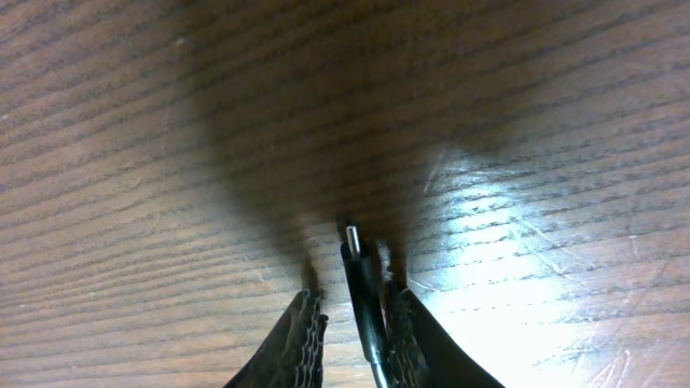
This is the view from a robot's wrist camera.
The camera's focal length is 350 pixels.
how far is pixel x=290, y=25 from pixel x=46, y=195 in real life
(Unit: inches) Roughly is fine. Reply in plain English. As the crow flies, pixel x=46, y=195 to pixel x=290, y=25 is 3 inches.
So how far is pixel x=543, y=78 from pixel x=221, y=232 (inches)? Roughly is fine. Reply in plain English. The segment joining pixel x=543, y=78 and pixel x=221, y=232 has a length of 3 inches.
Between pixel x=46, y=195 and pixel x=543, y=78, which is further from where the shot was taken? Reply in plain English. Given pixel x=543, y=78 and pixel x=46, y=195, the farther one from the lens is pixel x=46, y=195.
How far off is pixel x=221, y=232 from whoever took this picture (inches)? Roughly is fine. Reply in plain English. Seen from the camera, pixel x=221, y=232 lies at a depth of 4 inches.
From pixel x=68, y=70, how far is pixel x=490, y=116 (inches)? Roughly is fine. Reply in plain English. The distance from pixel x=68, y=70 to pixel x=490, y=116 is 3 inches.
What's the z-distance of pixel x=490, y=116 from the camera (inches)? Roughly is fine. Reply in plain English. Judging by eye, pixel x=490, y=116 is 3 inches from the camera.
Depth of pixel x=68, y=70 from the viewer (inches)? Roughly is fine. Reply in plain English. Along the camera's viewing axis, pixel x=68, y=70 is 3 inches out.
